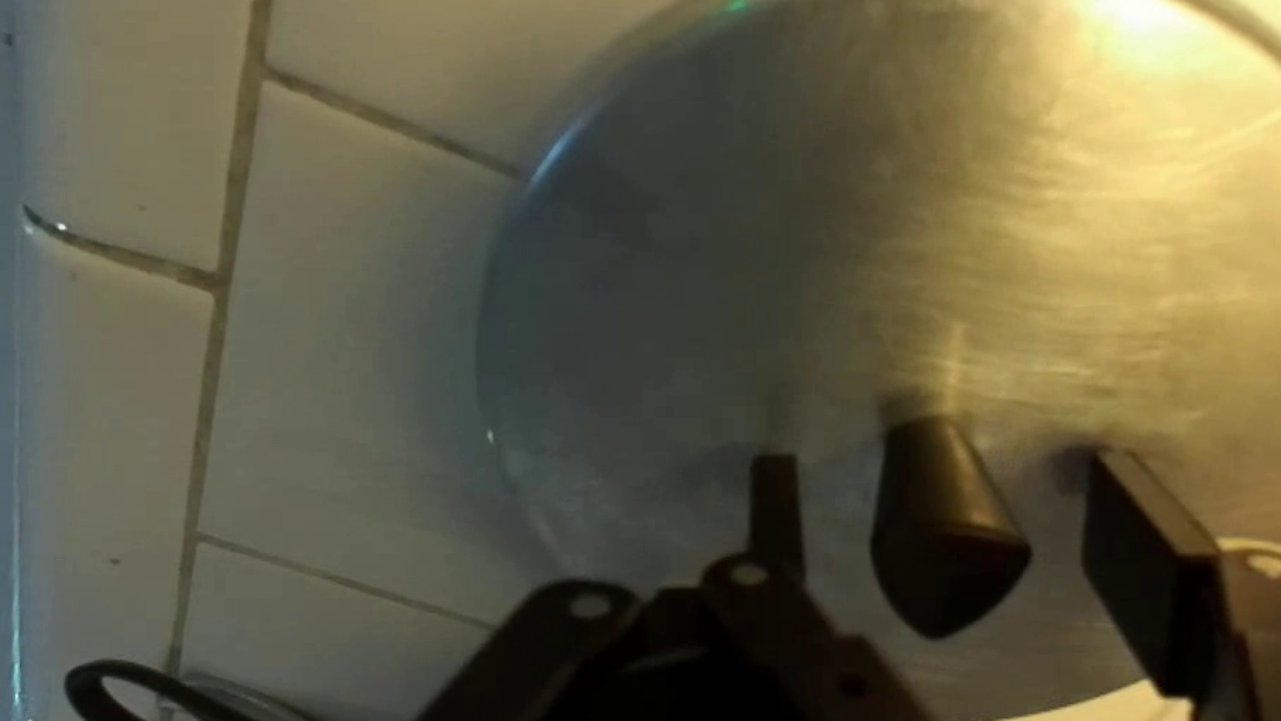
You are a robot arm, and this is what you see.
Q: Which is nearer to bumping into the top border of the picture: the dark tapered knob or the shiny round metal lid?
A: the shiny round metal lid
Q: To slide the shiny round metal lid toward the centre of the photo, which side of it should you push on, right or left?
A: right
